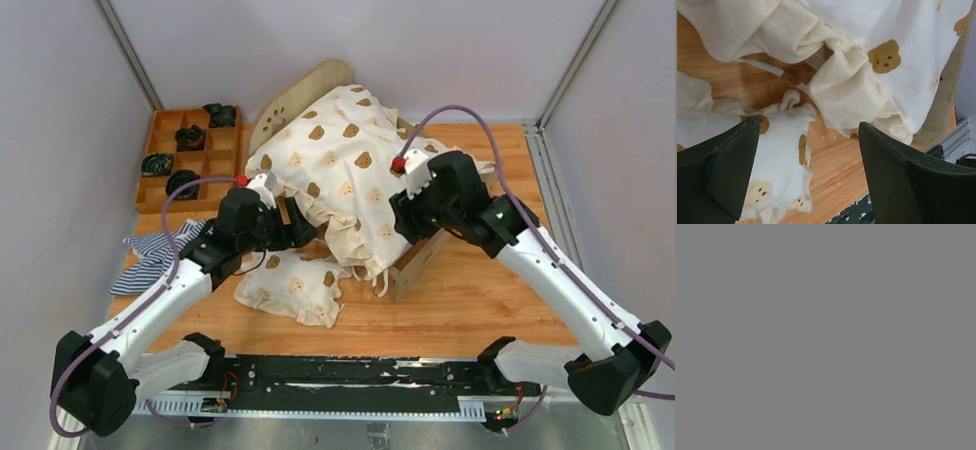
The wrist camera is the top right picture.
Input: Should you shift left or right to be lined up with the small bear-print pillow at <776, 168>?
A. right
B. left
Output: B.
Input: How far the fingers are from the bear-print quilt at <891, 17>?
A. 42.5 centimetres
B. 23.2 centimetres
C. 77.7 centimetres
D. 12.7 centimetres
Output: D.
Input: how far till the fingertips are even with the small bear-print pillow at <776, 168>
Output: 0.8 centimetres
